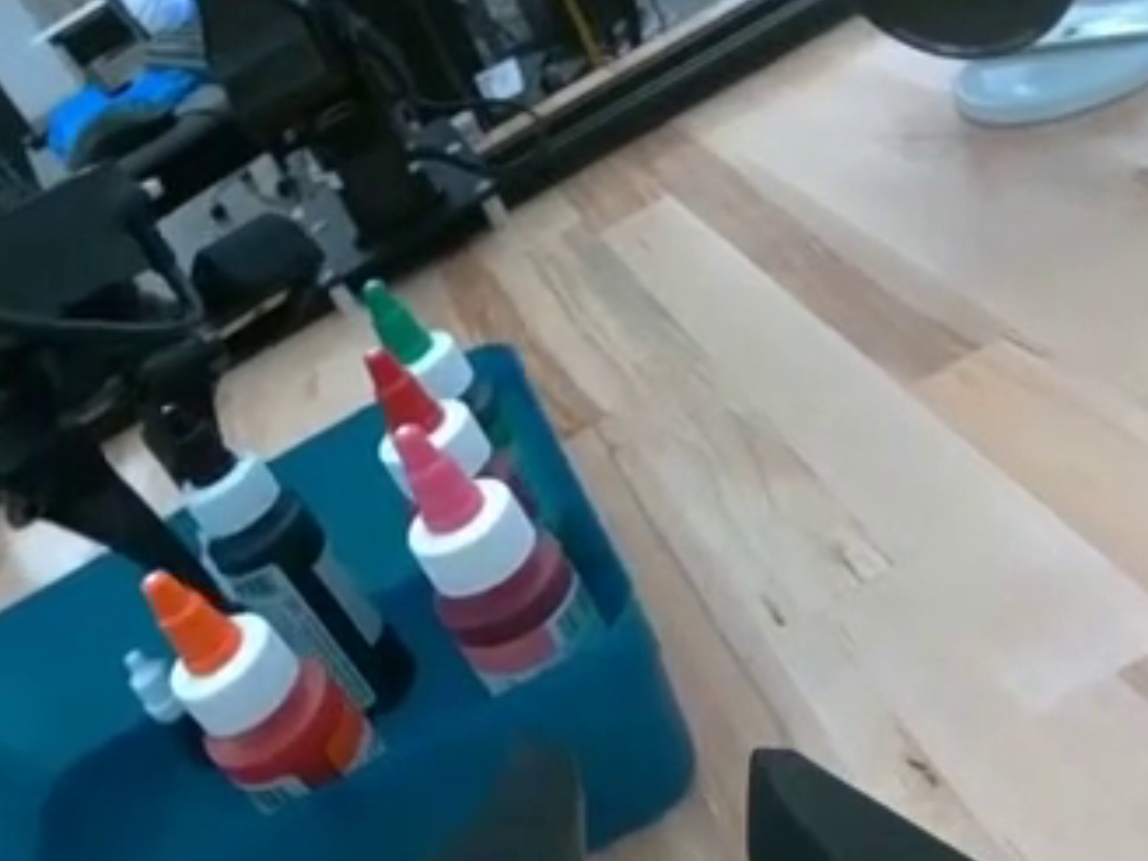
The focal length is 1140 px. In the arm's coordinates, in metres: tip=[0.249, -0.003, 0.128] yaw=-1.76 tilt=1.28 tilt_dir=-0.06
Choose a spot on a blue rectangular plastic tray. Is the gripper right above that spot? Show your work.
Blue rectangular plastic tray: pixel (36, 792)
Where the gripper would land: below the image
Offset right in the image ≈ -0.285 m
Offset up in the image ≈ 0.212 m
Image right, in the arm's axes = (cos(yaw), sin(yaw)) = (cos(-1.76), sin(-1.76)) = (-0.188, -0.982)
Image up, in the arm's axes = (-sin(yaw), cos(yaw)) = (0.982, -0.188)
Move = offset right × image right + offset up × image up = -0.285 × (-0.188, -0.982) + 0.212 × (0.982, -0.188) = (0.262, 0.240) m
Target = tip + move = (0.249, -0.003) + (0.262, 0.240) = (0.511, 0.237) m
Length of the move = √(0.262² + 0.240²) = 0.355 m
Lined up (within 0.02 m)? 0.355 ≥ 0.02, so no
